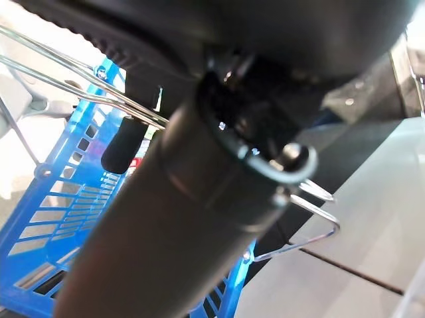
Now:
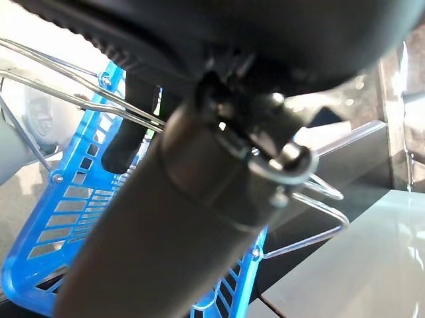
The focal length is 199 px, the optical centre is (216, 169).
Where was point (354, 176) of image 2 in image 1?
[368, 111]
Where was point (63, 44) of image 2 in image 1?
[43, 27]
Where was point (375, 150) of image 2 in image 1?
[386, 80]
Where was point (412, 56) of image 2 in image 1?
out of view
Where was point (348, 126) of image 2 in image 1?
hidden
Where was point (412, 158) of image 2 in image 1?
out of view
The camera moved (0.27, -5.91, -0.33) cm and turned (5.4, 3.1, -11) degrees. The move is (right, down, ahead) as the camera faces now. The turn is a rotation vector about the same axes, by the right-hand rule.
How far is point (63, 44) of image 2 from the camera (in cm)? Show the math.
Same point in image 1: (43, 27)
Lens distortion: too large to triangulate
Depth by eye ≈ 42.4 cm
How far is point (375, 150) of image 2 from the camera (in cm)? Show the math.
Same point in image 1: (386, 80)
Lens distortion: small
Corrected for the turn = (386, 80) rotated by (-5.4, -3.1, 11) degrees = (375, 135)
Disparity in y = 135 - 150 = -15 px
Pixels from centre = 135 - 169 = -34 px
Depth = (focal length × move down - pixels from centre × move ahead) / disparity = (199 × (-5.91) - (-34) × (-0.33)) / (-15) = (-1176.09 - 11.22) / (-15) = -1187.31 / (-15) = 79.2 cm
